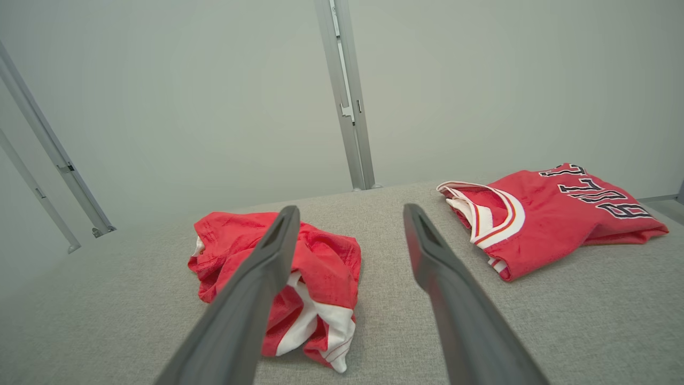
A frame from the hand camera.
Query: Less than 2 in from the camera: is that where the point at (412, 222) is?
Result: no
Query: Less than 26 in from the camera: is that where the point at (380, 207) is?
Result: yes
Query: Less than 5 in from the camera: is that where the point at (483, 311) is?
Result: yes
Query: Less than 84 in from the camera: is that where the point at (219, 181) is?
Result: yes
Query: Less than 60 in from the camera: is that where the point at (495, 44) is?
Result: yes
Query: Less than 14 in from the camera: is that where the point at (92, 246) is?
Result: no
